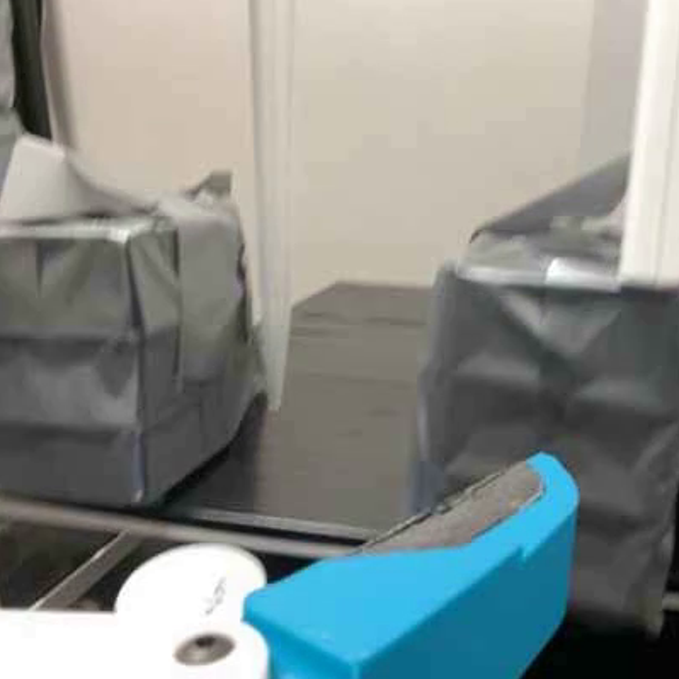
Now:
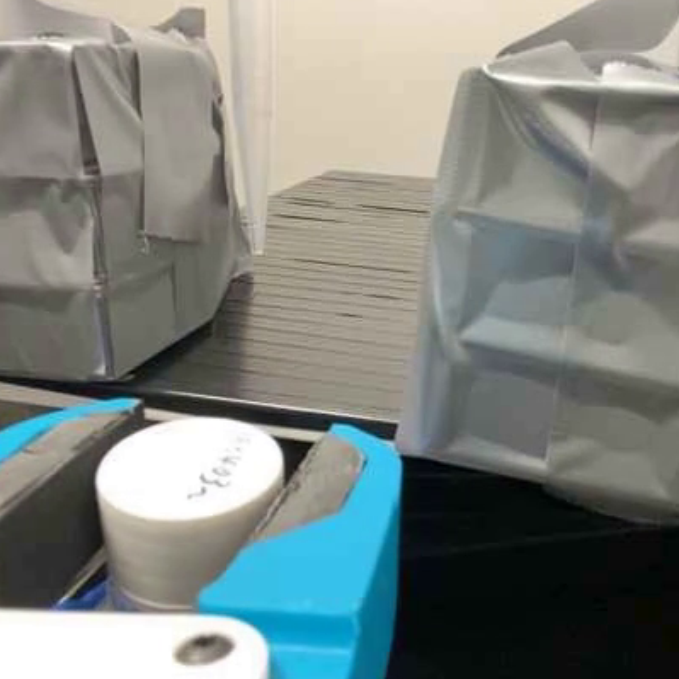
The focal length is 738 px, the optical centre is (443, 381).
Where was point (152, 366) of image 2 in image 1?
[180, 490]
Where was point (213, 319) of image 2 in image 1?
[233, 440]
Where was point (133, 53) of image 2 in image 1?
[174, 231]
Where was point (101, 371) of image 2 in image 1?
[137, 497]
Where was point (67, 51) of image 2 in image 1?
[123, 241]
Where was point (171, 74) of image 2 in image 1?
[203, 242]
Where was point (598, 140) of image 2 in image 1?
[547, 320]
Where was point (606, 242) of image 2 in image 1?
[558, 397]
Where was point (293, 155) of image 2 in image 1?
[304, 268]
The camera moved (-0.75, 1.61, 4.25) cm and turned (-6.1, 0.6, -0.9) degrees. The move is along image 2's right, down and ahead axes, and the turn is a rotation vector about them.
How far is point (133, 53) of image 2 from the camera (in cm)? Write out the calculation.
In image 1: (174, 231)
Lens distortion: small
Without the rotation = (174, 231) rotated by (6.1, -0.6, 0.9) degrees = (161, 142)
Shift in y = 142 - 53 = 89 px
Pixels from centre = 142 - 381 = -239 px
Depth = (focal length * move down - pixels from centre * move ahead) / shift = (738 * 1.61 - (-239) * 4.25) / 89 = (1188.18 - (-1015.75)) / 89 = 2203.93 / 89 = 24.8 cm
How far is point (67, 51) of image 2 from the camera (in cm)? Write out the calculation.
In image 1: (123, 241)
Lens distortion: too large to triangulate
Depth by eye ~ 22.5 cm
